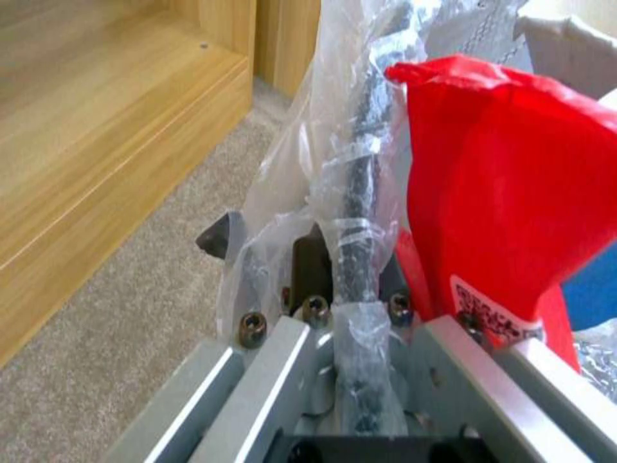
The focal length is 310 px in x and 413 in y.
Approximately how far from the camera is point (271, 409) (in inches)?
2.71

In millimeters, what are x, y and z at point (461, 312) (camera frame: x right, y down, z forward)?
(49, 19, 100)

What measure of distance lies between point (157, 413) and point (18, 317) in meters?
0.377

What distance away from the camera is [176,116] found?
0.444 m

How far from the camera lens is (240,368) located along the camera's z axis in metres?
0.085

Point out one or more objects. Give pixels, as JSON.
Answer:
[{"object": "plastic bag", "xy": [321, 161]}]

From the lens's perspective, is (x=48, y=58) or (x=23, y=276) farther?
(x=48, y=58)

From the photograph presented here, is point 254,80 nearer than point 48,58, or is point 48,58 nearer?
point 48,58

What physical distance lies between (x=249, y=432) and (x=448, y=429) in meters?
0.052

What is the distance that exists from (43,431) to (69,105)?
29.5 cm

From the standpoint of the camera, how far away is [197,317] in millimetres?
398

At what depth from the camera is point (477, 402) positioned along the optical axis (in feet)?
0.227

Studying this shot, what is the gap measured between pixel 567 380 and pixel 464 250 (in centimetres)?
3.3

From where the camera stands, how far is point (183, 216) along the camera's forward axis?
0.467 m

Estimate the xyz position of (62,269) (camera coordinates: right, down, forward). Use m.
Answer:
(-0.280, 0.030, 0.354)

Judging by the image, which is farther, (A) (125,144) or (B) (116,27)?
(B) (116,27)

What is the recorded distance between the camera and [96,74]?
447 mm

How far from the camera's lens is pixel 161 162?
443mm
